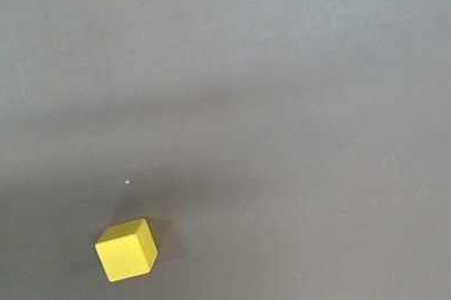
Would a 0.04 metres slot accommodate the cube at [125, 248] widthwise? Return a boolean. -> false
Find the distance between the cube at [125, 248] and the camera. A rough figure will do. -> That's 0.49 metres.
